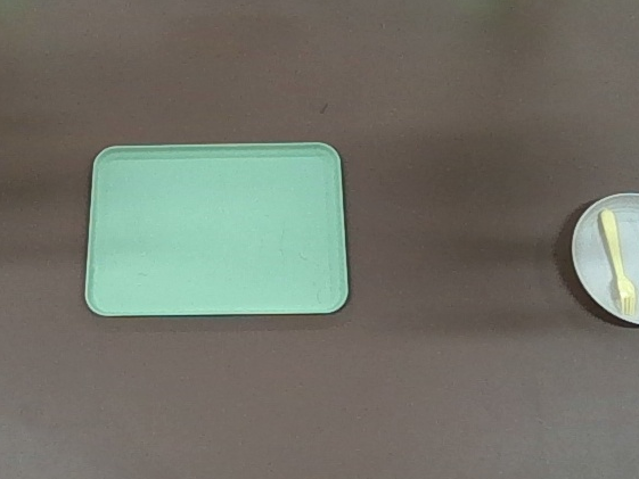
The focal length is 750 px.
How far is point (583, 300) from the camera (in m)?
1.078
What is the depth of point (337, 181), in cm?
115.0
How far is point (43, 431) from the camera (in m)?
1.039
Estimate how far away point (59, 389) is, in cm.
105.5
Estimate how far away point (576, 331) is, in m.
1.069
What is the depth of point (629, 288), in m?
1.069
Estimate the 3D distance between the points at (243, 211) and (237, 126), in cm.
14.4
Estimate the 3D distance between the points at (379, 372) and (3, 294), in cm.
55.7
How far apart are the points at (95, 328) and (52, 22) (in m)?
0.537
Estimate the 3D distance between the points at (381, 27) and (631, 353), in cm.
63.0
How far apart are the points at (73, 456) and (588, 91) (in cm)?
96.4
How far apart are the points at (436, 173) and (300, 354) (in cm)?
35.1
